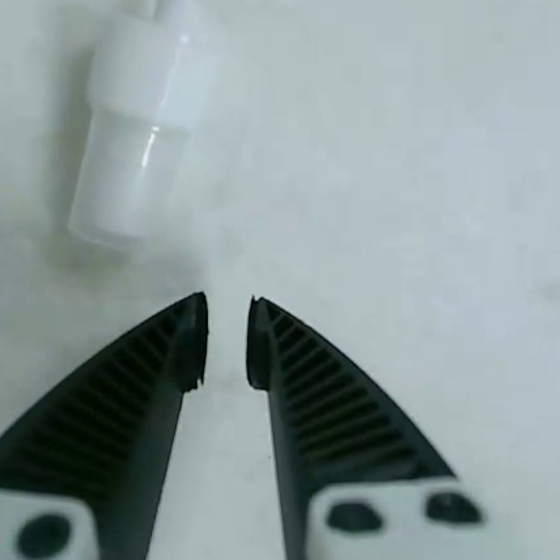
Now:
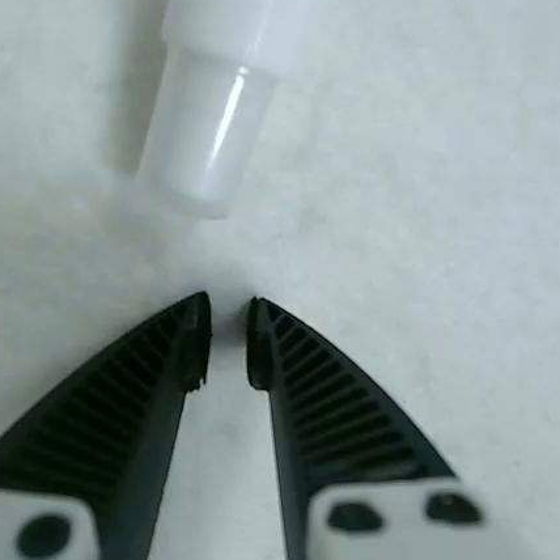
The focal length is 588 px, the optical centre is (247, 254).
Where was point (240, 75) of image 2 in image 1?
[153, 132]
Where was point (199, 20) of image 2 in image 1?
[116, 89]
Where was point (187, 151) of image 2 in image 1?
[112, 195]
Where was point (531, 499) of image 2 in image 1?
hidden
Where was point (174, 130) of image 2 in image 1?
[100, 178]
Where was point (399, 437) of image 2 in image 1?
on the gripper
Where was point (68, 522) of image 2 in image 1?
on the gripper
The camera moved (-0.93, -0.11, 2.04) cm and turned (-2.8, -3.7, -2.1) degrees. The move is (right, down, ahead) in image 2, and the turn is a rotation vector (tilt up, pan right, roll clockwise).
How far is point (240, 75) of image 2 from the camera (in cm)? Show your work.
Same point in image 1: (153, 132)
Lens distortion: small
Corrected for the turn = (153, 132) rotated by (2.8, 3.7, 2.1) degrees = (196, 100)
Parallax in x = 196 - 240 = -44 px
Pixels from centre = 196 - 247 = -51 px
Depth = (focal length · move right - pixels from centre · move ahead) / parallax = (588 · (-0.93) - (-51) · 2.04) / (-44) = (-546.84 - (-104.04)) / (-44) = -442.8 / (-44) = 10.1 cm
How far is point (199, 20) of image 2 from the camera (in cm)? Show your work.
Same point in image 1: (116, 89)
Lens distortion: small
Corrected for the turn = (116, 89) rotated by (2.8, 3.7, 2.1) degrees = (160, 56)
Parallax in x = 160 - 199 = -39 px
Pixels from centre = 160 - 247 = -87 px
Depth = (focal length · move right - pixels from centre · move ahead) / parallax = (588 · (-0.93) - (-87) · 2.04) / (-39) = (-546.84 - (-177.48)) / (-39) = -369.36 / (-39) = 9.5 cm
